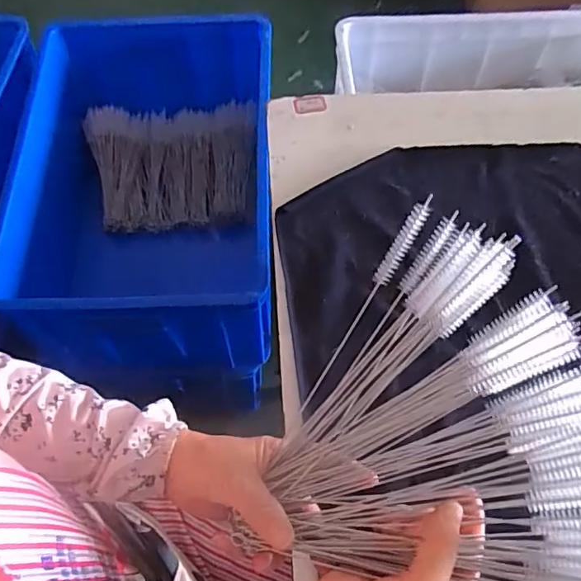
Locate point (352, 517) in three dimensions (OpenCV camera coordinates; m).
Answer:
(0.040, 0.150, 0.323)

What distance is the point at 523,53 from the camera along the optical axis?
3.769 ft

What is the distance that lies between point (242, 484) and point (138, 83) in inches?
39.45

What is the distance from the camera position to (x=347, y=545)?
0.32 m

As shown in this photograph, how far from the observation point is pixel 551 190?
599 mm

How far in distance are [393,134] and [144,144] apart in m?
0.66

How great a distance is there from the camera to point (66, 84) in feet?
3.69

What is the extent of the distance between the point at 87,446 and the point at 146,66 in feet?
3.10

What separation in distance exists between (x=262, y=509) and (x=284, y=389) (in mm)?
186

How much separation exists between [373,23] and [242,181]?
373 mm

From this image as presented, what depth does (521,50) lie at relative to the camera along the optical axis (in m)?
1.15

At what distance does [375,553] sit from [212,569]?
208 mm

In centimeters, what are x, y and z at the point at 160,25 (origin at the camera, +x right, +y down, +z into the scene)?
(-24.7, -47.0, 106.9)

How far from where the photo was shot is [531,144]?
63.5 centimetres

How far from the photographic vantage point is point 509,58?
1.15 m

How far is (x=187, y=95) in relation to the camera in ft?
3.75

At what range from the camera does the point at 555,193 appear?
0.60 metres

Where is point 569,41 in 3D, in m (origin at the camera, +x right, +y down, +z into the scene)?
(0.529, -0.454, 1.139)
